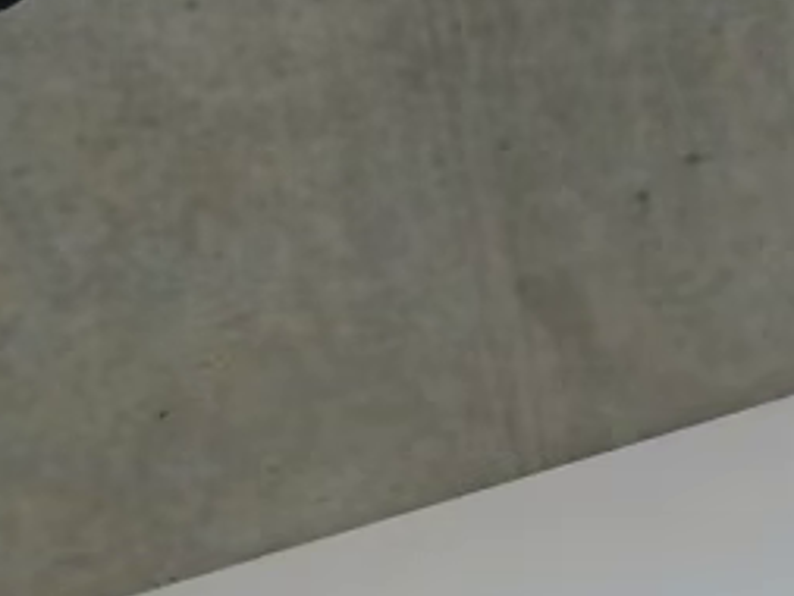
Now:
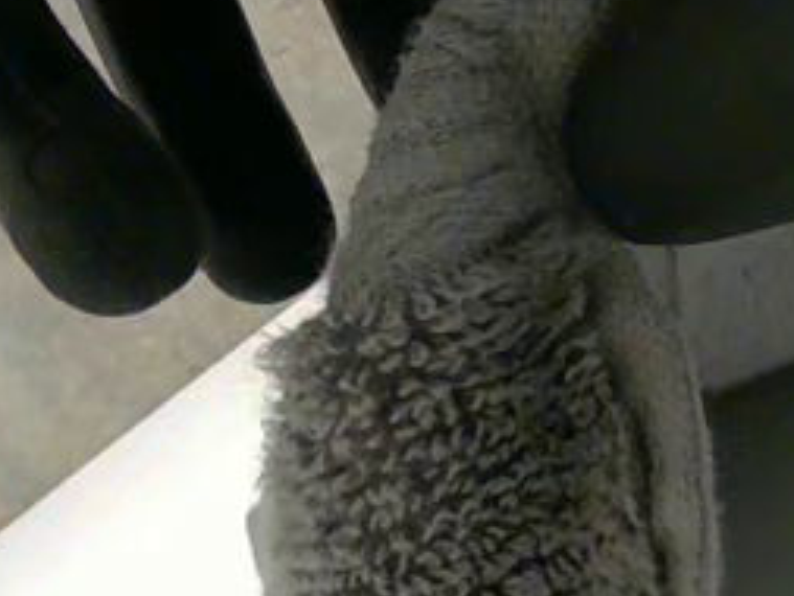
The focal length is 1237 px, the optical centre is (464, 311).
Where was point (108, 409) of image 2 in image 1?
out of view
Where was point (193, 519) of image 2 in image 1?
out of view
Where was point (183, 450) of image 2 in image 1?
out of view
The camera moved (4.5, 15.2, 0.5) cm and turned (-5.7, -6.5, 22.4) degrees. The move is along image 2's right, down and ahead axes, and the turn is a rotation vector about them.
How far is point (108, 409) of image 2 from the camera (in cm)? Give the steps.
Same point in image 1: out of view, so can't triangulate
Depth ≈ 73.1 cm
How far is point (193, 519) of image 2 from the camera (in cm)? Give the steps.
Same point in image 1: out of view, so can't triangulate
Depth ≈ 53.7 cm
